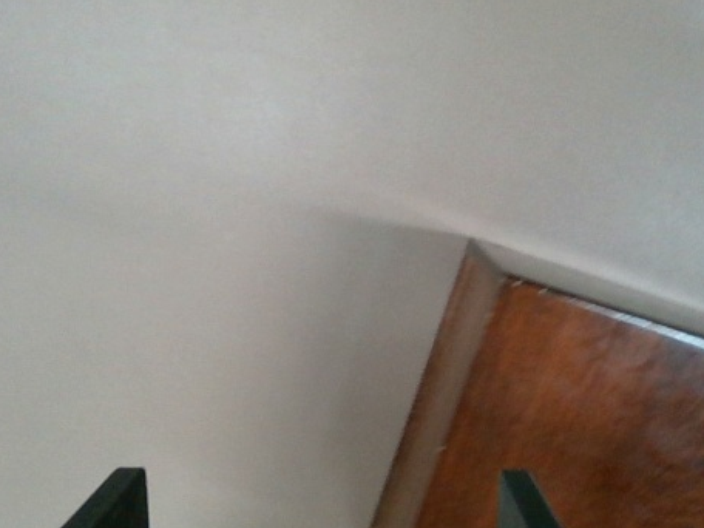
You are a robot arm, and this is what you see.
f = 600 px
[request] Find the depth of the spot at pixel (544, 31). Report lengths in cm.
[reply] 52 cm
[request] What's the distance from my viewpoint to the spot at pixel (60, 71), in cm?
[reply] 57 cm
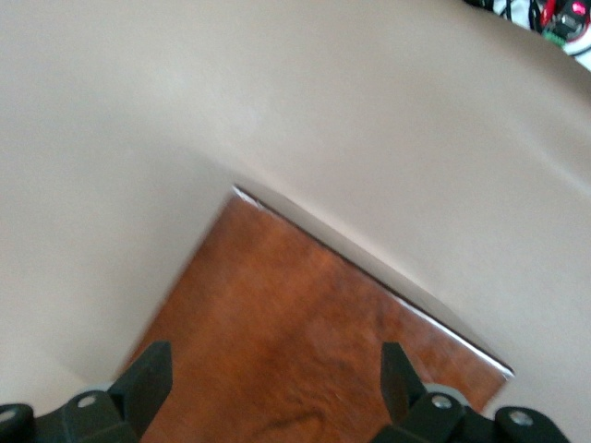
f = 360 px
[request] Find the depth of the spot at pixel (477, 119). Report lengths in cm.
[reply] 46 cm
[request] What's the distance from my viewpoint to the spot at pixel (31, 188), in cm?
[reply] 54 cm
